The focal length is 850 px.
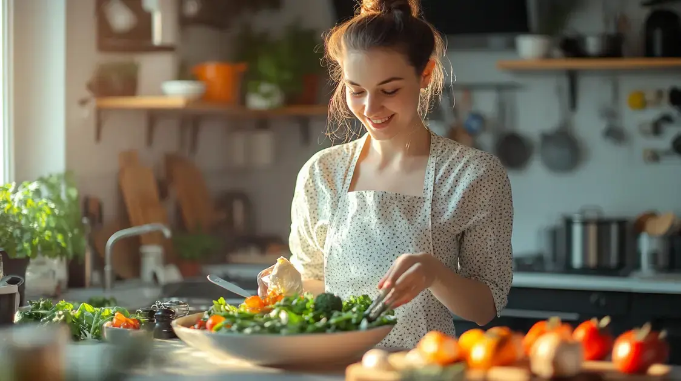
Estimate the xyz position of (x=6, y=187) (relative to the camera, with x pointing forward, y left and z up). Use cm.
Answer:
(249, 97, 1)

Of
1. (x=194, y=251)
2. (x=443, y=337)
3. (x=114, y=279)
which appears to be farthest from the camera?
(x=194, y=251)

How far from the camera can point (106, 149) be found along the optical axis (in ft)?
10.7

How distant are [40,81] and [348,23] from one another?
1.59m

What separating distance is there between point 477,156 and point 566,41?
197 cm

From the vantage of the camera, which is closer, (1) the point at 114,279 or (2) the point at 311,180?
(2) the point at 311,180

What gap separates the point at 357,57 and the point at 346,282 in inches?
19.2

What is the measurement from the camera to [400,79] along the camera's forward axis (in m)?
1.73

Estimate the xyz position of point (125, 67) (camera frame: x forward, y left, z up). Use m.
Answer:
(3.26, 0.82, 0.47)

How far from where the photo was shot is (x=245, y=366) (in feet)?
4.57

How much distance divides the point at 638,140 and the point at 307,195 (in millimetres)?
2217

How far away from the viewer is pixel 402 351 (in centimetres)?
151

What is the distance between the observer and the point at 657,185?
3656mm

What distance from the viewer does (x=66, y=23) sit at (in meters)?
3.04

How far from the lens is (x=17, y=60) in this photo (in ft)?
9.75

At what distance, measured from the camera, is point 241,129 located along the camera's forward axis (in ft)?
13.3

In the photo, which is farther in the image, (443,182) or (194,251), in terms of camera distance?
(194,251)

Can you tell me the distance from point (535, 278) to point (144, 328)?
1967 millimetres

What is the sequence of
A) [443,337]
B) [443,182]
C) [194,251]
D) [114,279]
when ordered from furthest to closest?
[194,251] → [114,279] → [443,182] → [443,337]

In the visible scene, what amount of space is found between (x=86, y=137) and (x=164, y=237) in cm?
56

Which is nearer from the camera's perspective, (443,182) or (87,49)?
(443,182)

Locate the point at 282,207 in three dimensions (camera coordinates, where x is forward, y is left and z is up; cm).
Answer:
(412, 28, -8)

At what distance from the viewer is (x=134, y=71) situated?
130 inches
